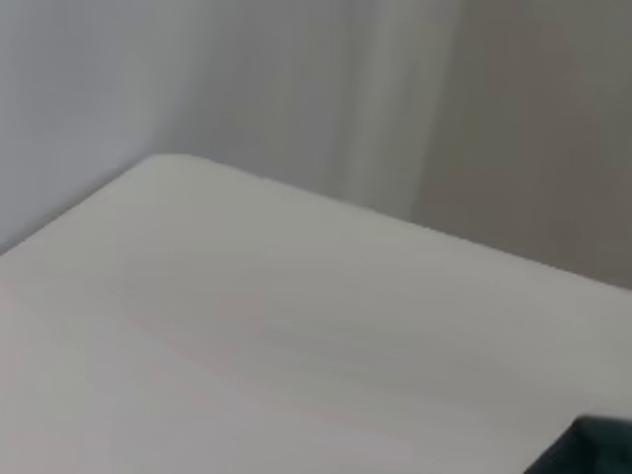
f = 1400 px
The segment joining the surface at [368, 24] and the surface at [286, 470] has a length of 26.7 in.
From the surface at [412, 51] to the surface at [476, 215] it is 14.8 in.
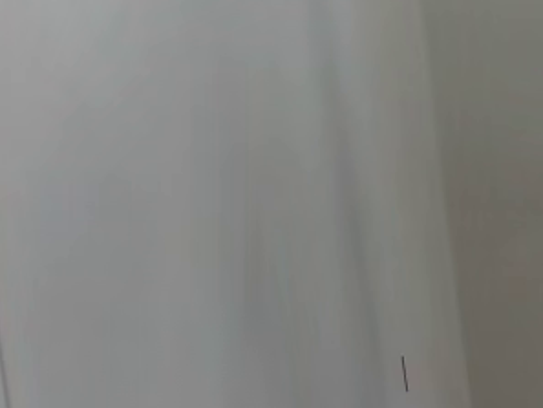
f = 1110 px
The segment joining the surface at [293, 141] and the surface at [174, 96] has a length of 9.4 in.
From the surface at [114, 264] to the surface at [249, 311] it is 8.2 in.
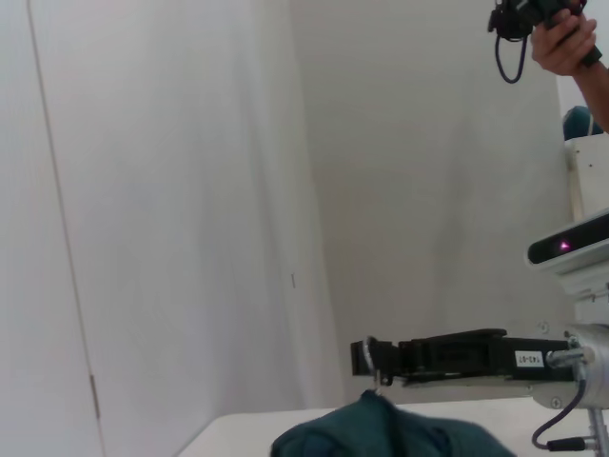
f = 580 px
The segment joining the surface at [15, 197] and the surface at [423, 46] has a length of 54.2 in.
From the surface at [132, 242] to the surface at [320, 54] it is 45.2 in.
